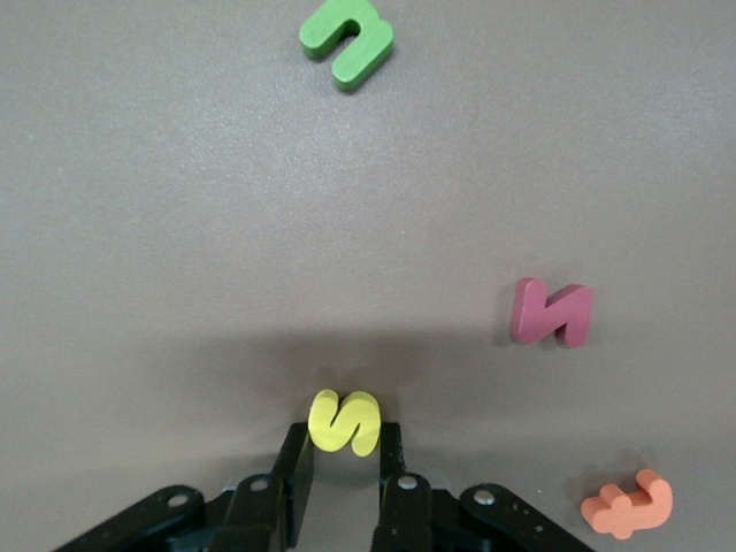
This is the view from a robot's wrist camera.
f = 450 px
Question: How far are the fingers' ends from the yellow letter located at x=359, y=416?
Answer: The gap is 2.4cm.

